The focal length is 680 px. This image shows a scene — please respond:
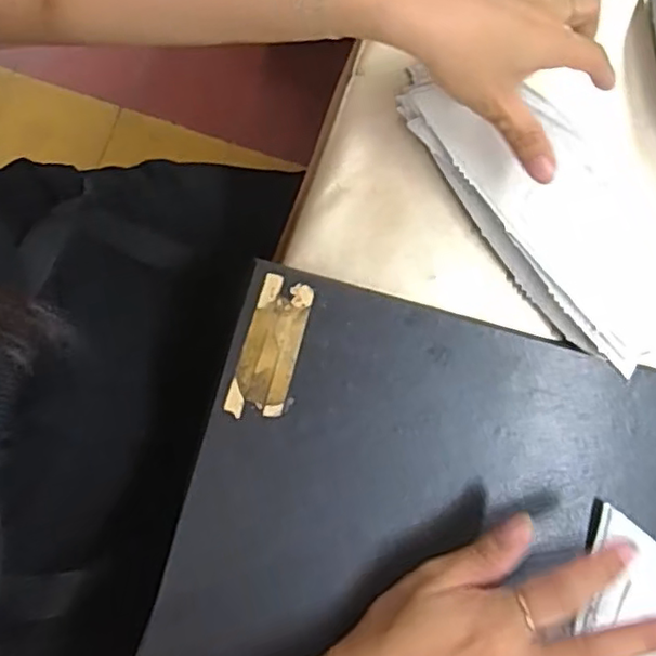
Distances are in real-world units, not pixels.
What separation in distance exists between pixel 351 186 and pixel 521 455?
0.622 feet

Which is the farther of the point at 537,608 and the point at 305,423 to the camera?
the point at 305,423

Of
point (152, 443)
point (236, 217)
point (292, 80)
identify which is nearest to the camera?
point (152, 443)

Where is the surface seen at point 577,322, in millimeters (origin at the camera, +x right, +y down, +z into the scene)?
(149, -7, 407)

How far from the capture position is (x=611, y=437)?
1.352 feet

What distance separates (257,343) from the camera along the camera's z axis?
0.405m

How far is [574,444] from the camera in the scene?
16.28 inches

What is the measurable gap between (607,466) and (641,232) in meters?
0.143

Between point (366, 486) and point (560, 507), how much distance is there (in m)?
0.112

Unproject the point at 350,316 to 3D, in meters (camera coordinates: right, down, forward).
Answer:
(0.014, -0.010, 0.407)

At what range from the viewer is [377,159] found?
0.428 m

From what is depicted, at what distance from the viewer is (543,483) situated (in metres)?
0.416

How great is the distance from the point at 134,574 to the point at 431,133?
0.362m

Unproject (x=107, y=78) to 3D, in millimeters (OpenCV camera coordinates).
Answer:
(-390, -446, 1145)

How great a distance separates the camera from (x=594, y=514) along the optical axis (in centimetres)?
41.1

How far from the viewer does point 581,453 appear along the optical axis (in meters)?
0.414

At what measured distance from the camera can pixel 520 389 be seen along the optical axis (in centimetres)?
41.2

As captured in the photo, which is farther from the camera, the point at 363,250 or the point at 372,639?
the point at 363,250

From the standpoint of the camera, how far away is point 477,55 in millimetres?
317

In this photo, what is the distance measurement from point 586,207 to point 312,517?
24.5 cm

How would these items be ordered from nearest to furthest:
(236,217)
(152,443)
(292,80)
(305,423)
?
1. (305,423)
2. (152,443)
3. (236,217)
4. (292,80)

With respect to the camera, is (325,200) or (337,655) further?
(325,200)

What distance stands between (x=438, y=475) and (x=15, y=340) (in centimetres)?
24.6
